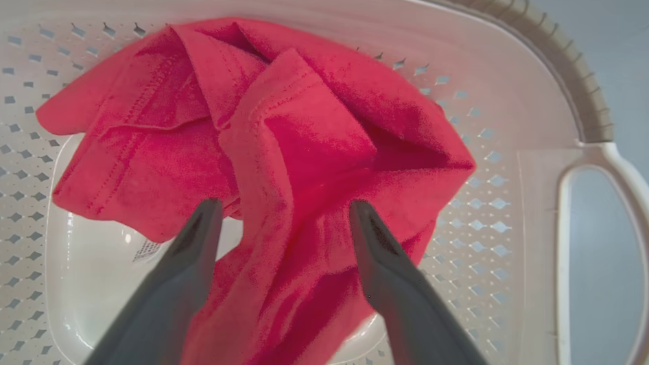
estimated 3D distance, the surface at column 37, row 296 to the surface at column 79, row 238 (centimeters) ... 4
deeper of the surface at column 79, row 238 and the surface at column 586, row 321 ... surface at column 586, row 321
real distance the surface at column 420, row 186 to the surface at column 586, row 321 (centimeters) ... 29
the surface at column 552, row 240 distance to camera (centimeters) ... 13
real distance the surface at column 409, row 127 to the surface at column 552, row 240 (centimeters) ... 7
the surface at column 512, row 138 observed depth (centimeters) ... 14
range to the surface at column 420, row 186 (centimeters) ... 13
